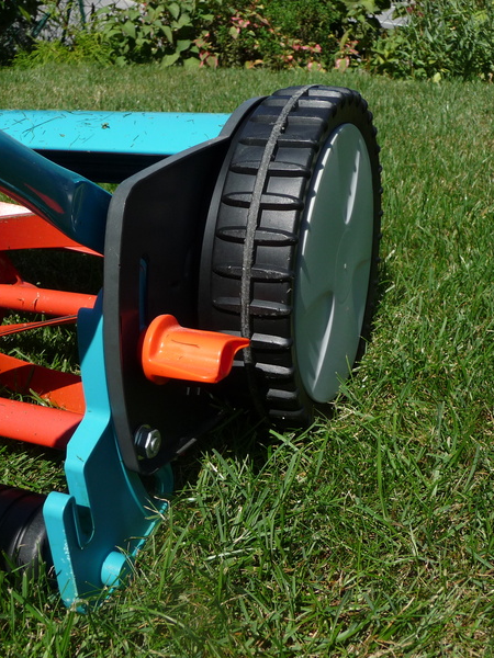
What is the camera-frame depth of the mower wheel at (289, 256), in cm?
44.7
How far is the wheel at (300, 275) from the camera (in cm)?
44.7
